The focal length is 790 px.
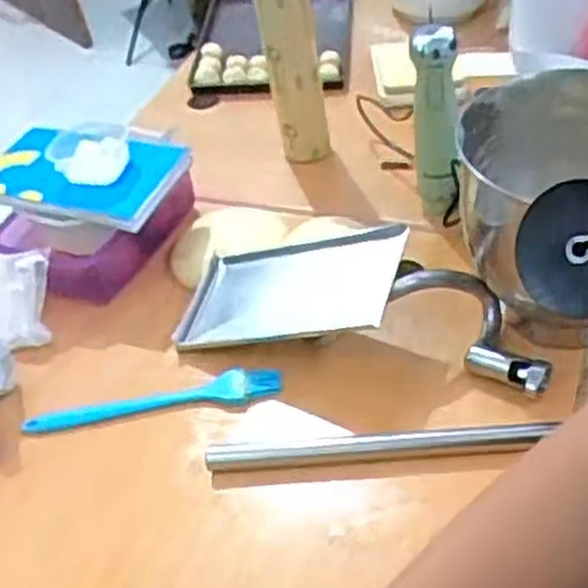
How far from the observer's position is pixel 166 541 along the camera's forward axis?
705 mm

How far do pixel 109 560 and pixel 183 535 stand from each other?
0.066 metres

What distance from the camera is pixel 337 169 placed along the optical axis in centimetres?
105.0

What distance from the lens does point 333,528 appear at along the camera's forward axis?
68.5cm

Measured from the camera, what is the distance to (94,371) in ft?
2.908

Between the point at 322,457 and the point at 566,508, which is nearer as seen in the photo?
the point at 566,508

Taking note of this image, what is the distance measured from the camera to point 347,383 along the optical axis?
79.5cm

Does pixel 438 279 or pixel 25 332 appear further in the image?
pixel 25 332

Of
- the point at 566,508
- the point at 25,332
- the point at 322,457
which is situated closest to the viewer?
the point at 566,508

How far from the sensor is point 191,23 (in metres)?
2.788

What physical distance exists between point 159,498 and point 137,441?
2.87 inches

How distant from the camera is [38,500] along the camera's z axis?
2.486 ft

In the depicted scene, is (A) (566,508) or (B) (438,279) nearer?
(A) (566,508)

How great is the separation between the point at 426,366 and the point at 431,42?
0.345 m

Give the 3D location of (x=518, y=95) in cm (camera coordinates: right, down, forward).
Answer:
(22.3, -19.4, 79.5)

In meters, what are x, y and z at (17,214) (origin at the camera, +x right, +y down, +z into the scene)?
(-0.284, -0.075, 0.931)

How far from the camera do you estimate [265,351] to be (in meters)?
0.823

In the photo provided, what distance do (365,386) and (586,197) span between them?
299mm

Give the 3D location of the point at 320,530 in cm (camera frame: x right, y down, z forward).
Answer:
(2.2, 20.9, 68.5)

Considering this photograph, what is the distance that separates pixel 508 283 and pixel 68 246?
0.473 m

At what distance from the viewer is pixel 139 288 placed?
3.136ft

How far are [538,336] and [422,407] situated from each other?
14.9 cm

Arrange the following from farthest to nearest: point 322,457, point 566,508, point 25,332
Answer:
point 25,332 → point 322,457 → point 566,508
